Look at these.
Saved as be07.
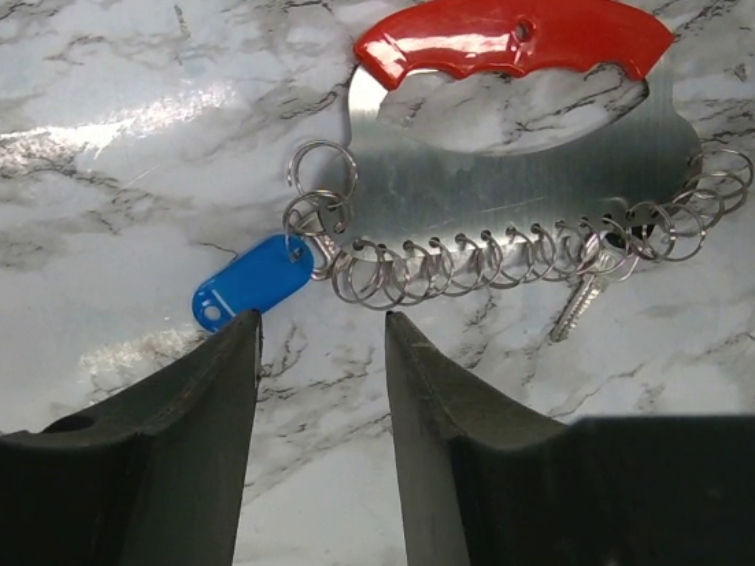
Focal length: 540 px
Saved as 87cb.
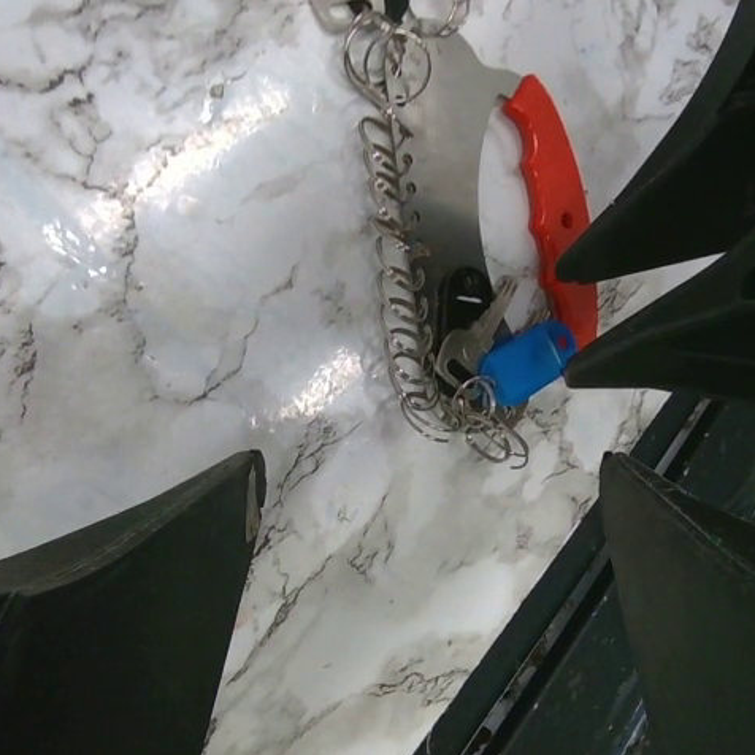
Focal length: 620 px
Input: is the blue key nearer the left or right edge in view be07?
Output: Left
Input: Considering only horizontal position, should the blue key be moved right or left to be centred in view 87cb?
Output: Left
